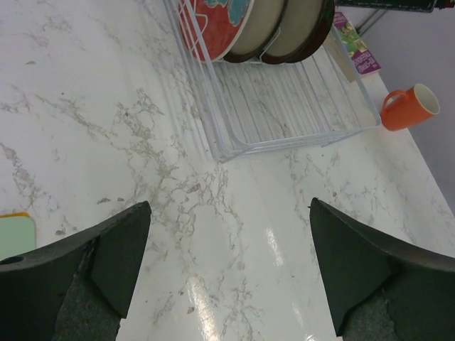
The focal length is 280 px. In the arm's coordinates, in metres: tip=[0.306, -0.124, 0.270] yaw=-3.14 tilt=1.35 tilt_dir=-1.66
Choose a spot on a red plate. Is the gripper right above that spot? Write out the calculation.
Red plate: at (222, 19)
Spot straight below the gripper: (155, 264)
Gap right in the image ≈ 0.040 m
Gap up in the image ≈ 0.335 m
Image right, in the arm's axes = (cos(yaw), sin(yaw)) = (cos(-3.14), sin(-3.14)) = (-1.000, -0.002)
Image up, in the arm's axes = (-sin(yaw), cos(yaw)) = (0.002, -1.000)
Move = gap right * image right + gap up * image up = 0.040 * (-1.000, -0.002) + 0.335 * (0.002, -1.000) = (-0.039, -0.335) m
New position = tip + move = (0.306, -0.124) + (-0.039, -0.335) = (0.267, -0.459) m
Length of the move = sqrt((-0.039)^2 + (-0.335)^2) = 0.337 m
Lined up (within 0.02 m)? 0.337 >= 0.02, so no
